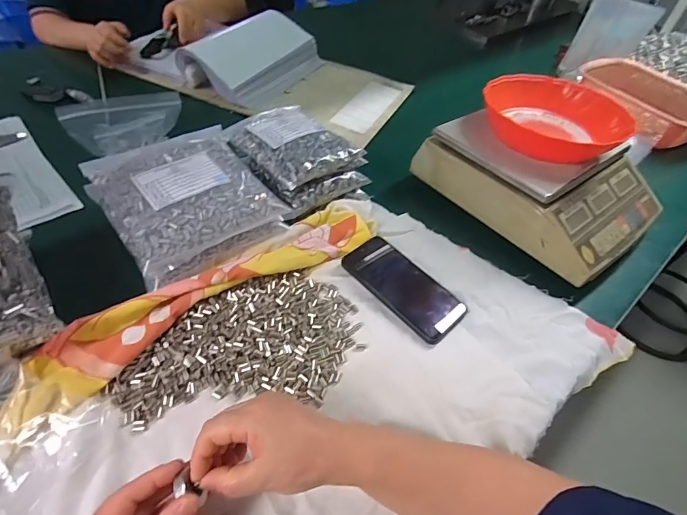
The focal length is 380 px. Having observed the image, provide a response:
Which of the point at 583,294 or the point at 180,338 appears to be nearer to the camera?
the point at 180,338

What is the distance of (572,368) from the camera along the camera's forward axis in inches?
17.04

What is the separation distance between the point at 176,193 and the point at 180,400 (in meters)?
0.242

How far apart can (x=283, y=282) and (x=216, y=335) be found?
0.106 metres

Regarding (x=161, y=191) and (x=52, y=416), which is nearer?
(x=52, y=416)

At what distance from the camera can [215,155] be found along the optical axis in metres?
0.532

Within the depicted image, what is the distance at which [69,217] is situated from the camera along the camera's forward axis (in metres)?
0.551

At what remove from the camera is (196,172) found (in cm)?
49.7

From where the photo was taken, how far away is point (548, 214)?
1.646 ft

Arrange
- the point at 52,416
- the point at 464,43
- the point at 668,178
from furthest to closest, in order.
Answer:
the point at 464,43 → the point at 668,178 → the point at 52,416

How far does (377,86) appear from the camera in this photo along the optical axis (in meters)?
0.919

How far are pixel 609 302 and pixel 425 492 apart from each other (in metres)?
0.389

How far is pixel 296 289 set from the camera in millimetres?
482

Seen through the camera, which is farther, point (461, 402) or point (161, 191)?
point (161, 191)

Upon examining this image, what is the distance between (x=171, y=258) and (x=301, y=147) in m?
0.228

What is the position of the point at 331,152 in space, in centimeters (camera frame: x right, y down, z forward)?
(-1.7, -14.9, 54.6)

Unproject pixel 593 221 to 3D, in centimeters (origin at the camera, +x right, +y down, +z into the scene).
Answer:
(35.2, -5.1, 52.7)

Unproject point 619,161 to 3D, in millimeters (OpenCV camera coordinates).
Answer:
(436, -152, 593)

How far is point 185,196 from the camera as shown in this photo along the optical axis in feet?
1.545

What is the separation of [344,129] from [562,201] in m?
0.437

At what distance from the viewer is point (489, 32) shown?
135.4 centimetres

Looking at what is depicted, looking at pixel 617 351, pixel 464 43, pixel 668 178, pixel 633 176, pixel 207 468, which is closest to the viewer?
pixel 207 468

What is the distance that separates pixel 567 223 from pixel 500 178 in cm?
10.6
